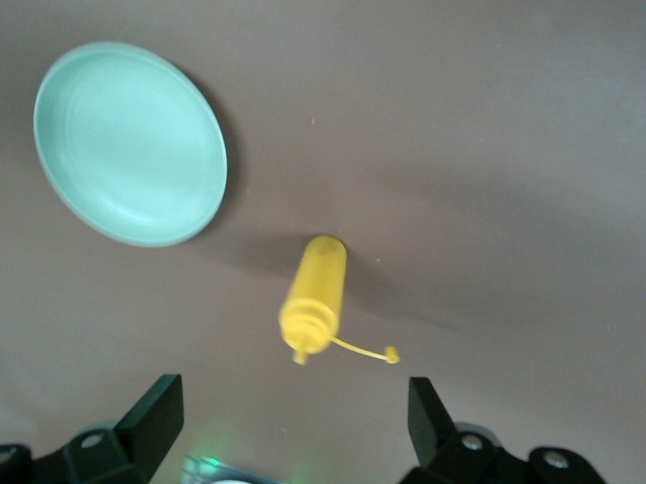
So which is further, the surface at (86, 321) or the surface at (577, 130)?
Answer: the surface at (86, 321)
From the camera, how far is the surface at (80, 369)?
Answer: around 56.4cm
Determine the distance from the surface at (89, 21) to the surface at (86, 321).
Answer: around 36.7cm
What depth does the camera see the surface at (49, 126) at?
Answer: around 39.2cm
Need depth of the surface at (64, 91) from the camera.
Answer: around 37.8cm
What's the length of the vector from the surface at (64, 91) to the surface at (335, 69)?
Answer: around 26.6cm
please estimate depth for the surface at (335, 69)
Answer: around 36.3cm
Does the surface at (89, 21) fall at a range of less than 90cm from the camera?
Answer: yes
